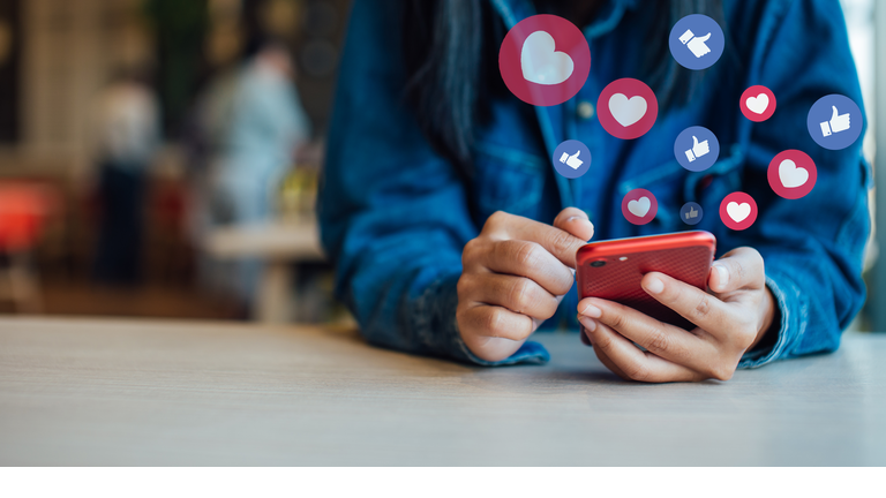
Need depth of the red smartphone from the camera. Answer: ~46.6 cm
What's the distance from my viewpoint to pixel x=635, y=21? Answer: ~65.2 cm
Would you say pixel x=381, y=342 lies more than 100 cm from where the camera is? True or false? Answer: false
Depth of pixel x=753, y=46 from the viewer? Answer: ~61.1 cm
How much distance separates the camera from pixel x=741, y=133? Answer: ~62.6 cm
